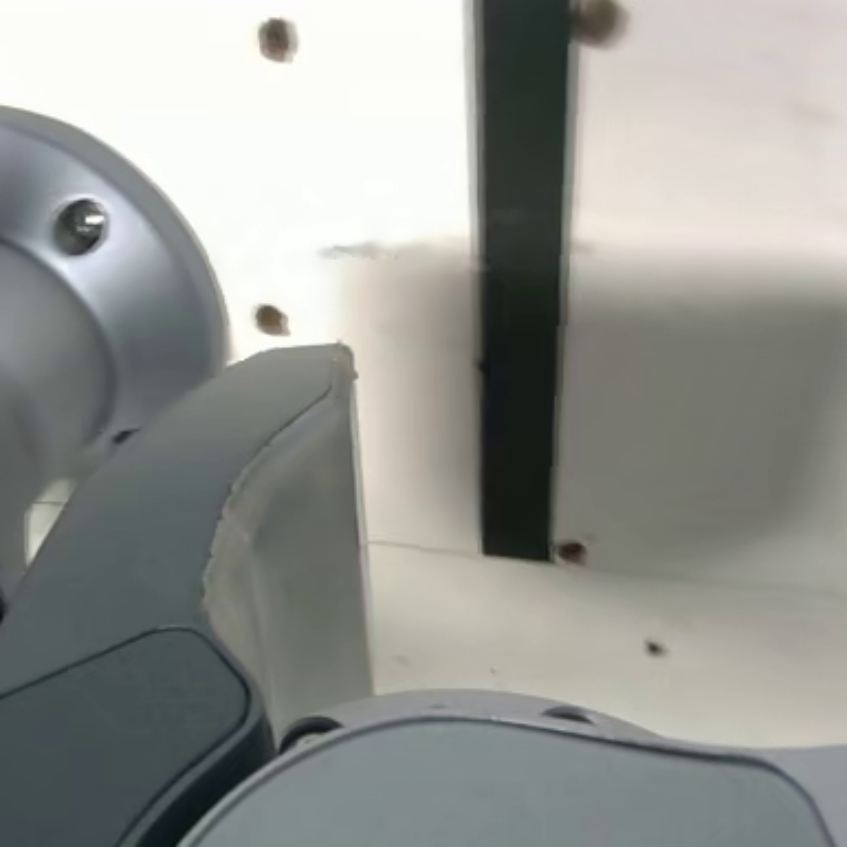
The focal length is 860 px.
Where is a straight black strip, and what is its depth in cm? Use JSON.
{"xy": [522, 7], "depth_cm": 16.2}
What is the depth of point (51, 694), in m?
0.071
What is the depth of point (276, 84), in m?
0.183
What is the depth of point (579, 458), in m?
0.219
